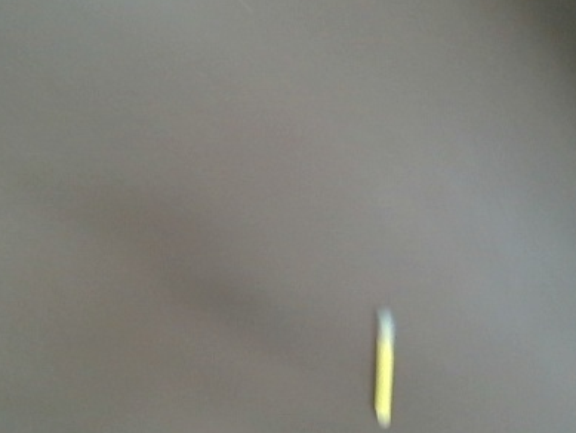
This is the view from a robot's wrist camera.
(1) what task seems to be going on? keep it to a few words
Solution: unclear, maybe reaching for an object
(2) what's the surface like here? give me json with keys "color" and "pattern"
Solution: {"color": "grayish brown", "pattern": "plain"}
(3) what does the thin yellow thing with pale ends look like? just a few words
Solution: a pen or marker
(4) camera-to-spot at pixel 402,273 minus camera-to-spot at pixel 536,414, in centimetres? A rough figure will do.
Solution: -10 centimeters.
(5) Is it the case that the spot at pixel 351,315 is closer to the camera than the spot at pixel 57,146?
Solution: No.
